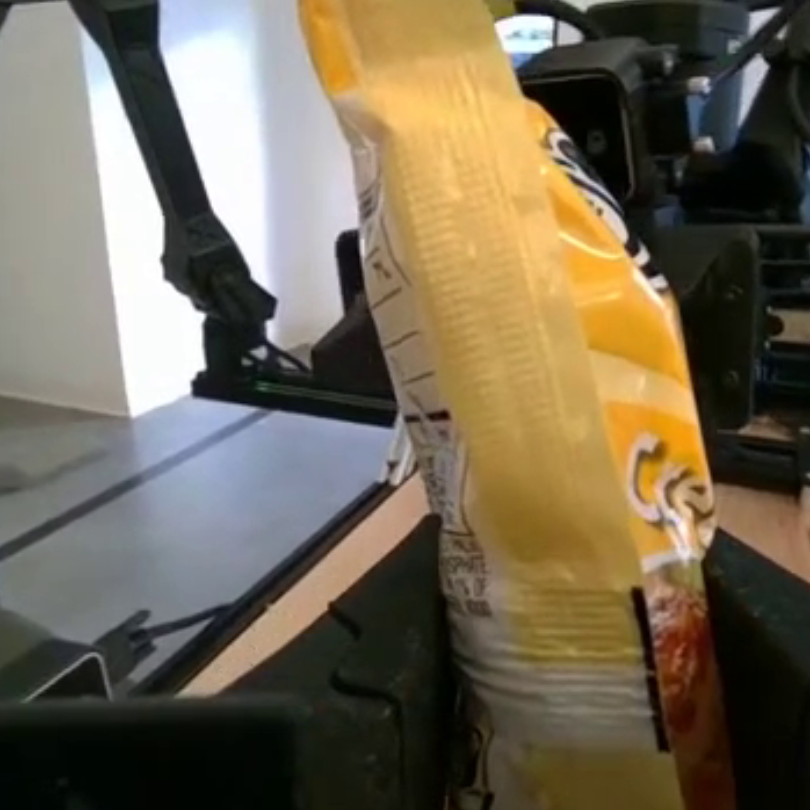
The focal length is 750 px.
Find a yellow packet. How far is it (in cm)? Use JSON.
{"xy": [544, 651], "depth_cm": 7.6}
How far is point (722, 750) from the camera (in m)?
0.080
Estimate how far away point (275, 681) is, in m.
0.060
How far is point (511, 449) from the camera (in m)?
0.076
